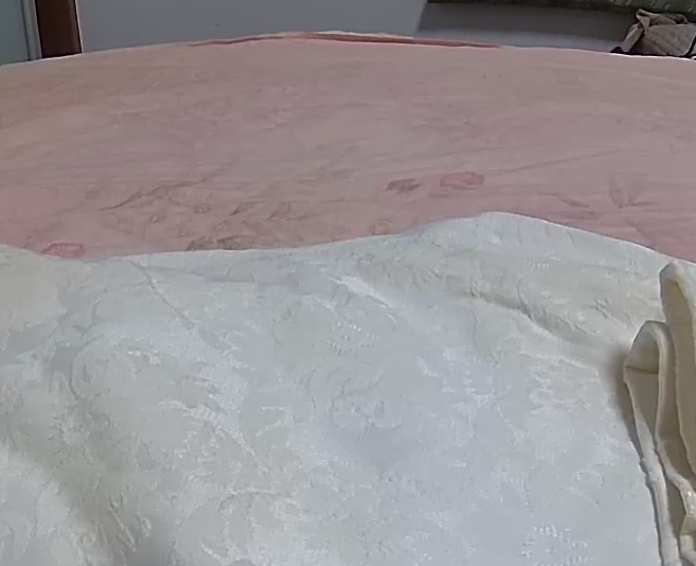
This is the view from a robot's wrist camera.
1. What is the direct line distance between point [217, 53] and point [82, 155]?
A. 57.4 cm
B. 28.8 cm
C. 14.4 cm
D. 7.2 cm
B. 28.8 cm
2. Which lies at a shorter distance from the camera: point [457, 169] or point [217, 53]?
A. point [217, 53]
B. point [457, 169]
B. point [457, 169]
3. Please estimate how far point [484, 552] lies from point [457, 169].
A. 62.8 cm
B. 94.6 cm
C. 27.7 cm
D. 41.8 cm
C. 27.7 cm
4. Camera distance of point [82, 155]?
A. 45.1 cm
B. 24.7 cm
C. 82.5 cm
A. 45.1 cm
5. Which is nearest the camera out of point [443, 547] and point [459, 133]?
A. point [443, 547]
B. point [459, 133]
A. point [443, 547]
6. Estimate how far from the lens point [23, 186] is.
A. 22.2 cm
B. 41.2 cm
B. 41.2 cm
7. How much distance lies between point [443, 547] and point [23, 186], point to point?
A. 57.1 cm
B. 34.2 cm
B. 34.2 cm
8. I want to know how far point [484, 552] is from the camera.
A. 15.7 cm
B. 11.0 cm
A. 15.7 cm
